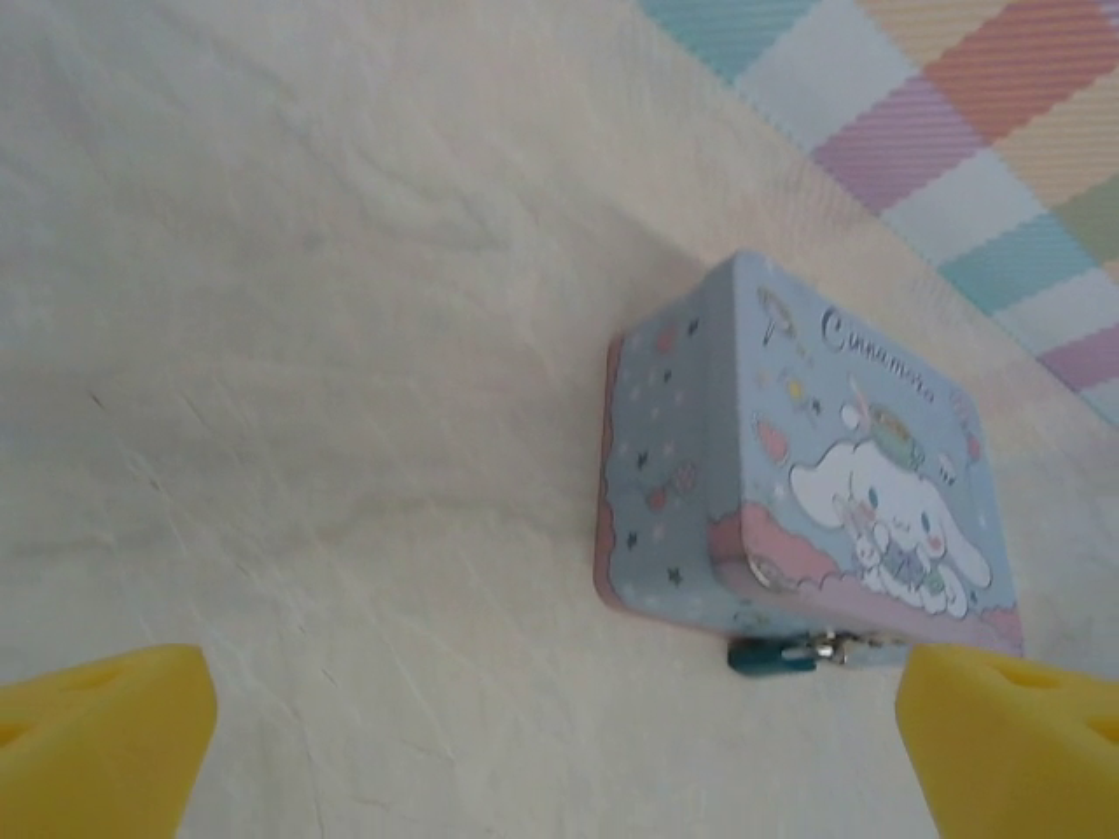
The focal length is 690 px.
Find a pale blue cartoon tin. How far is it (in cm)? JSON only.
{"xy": [798, 506], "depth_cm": 22.3}
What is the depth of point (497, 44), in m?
0.335
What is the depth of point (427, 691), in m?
0.210
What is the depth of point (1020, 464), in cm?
53.6
